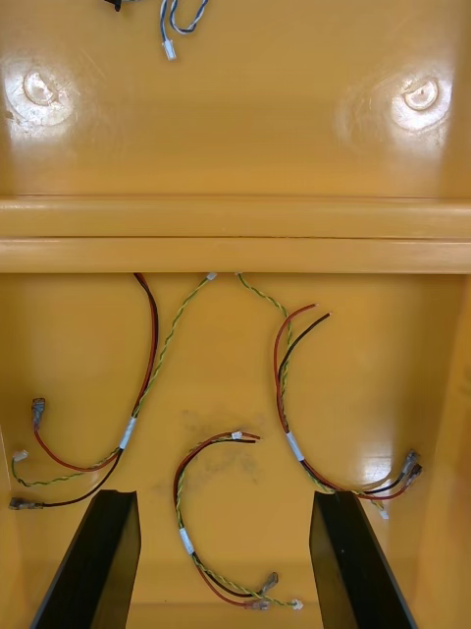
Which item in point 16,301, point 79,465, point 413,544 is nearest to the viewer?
point 16,301

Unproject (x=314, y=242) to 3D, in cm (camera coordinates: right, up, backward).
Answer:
(3.7, 3.1, -16.6)

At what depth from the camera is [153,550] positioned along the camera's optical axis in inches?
11.17

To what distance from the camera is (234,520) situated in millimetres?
278

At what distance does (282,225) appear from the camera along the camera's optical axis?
0.164 meters

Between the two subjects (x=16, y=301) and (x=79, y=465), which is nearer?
(x=16, y=301)

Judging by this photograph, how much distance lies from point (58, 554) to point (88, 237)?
0.251m

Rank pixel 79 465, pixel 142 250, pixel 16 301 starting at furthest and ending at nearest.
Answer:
pixel 79 465
pixel 16 301
pixel 142 250

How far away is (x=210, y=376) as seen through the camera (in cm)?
25.0

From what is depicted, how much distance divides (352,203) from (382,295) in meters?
0.092

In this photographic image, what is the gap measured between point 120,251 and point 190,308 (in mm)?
79

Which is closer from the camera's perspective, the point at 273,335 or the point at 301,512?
the point at 273,335

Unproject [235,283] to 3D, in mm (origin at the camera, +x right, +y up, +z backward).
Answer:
(5, 18, -235)

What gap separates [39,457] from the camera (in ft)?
0.859

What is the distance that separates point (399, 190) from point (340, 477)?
0.194 metres

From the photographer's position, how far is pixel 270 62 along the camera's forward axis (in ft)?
0.667

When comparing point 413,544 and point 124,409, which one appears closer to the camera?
point 124,409

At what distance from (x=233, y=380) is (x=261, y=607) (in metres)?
0.188

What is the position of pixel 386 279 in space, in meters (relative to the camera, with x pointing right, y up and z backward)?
(0.097, 0.021, -0.236)

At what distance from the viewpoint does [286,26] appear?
199mm

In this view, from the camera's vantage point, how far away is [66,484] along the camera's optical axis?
267 millimetres

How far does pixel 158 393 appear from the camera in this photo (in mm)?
252

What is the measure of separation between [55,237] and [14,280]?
88 millimetres
